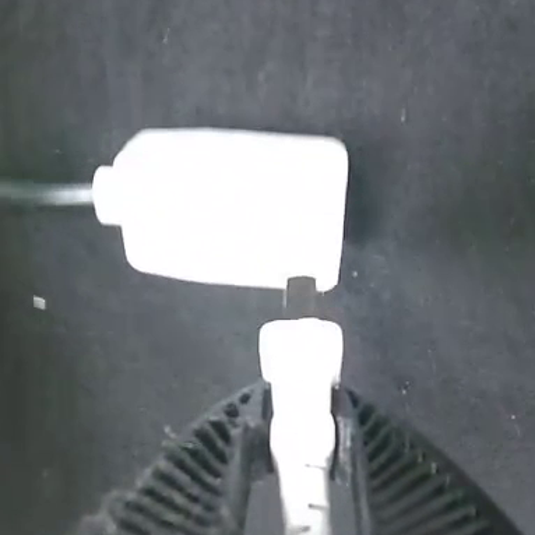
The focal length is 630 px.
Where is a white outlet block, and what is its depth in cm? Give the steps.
Location: (228, 204)
Edges: (92, 197), (344, 216)
Span in pixels = sqrt((344 - 92)**2 + (216 - 197)**2) = 253 px
Actual span ~ 5.8 cm
Distance from the camera = focal length * actual span / span in pixels = 630 * 5.8 / 253 = 14.4 cm
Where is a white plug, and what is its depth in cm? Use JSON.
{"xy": [302, 363], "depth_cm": 12.3}
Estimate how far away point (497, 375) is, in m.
0.180
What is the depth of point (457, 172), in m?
0.149
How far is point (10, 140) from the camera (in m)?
0.149
